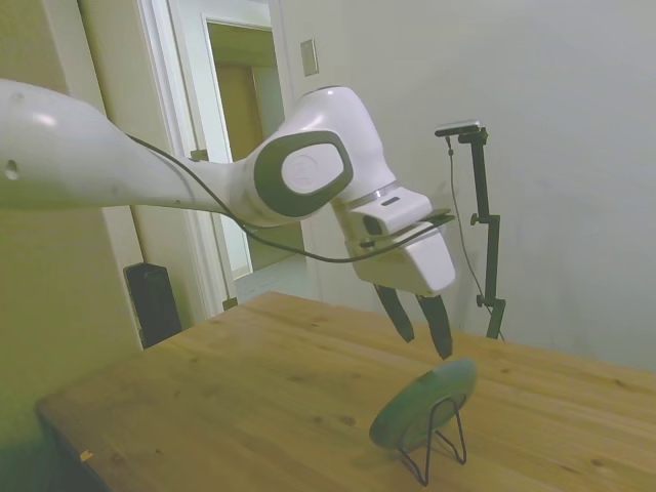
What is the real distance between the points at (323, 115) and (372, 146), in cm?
6.6
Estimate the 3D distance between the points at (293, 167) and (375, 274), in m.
0.202
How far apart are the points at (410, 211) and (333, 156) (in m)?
0.101
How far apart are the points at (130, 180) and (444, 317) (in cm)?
37.9
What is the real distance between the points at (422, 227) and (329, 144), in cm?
13.3
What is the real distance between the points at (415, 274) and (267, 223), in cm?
18.7
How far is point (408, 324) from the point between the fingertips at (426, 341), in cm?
4.3
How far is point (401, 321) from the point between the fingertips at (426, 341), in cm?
4.8
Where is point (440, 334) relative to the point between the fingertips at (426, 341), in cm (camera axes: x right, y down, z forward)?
0.3, -2.2, -5.5
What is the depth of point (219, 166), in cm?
50.8
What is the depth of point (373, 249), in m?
0.518
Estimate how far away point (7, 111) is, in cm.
30.9
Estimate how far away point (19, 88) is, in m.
0.324
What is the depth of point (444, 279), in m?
0.427
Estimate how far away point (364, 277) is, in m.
0.585
